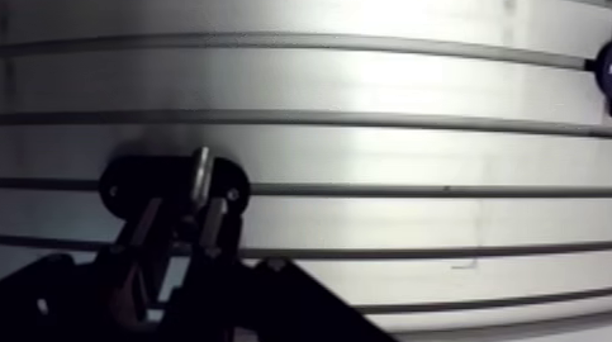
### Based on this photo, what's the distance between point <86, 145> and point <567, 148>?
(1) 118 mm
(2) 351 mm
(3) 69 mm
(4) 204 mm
(2)

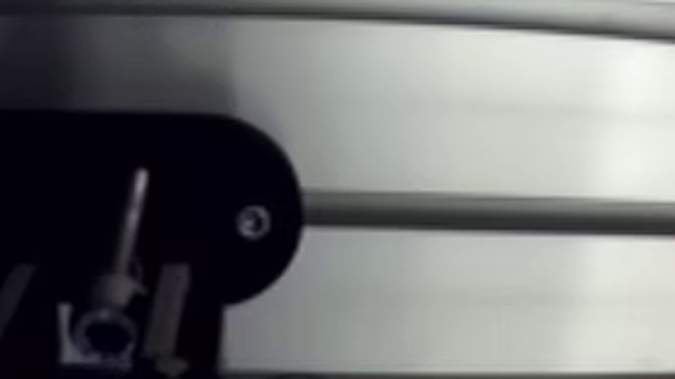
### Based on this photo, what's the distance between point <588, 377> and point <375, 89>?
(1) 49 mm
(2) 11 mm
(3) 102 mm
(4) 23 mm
(3)

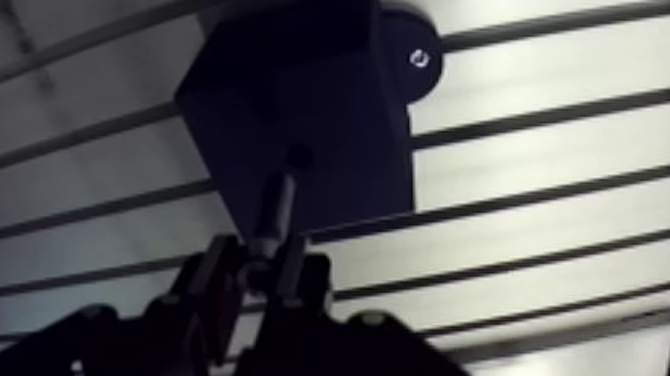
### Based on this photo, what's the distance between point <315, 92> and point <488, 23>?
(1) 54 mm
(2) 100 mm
(2)

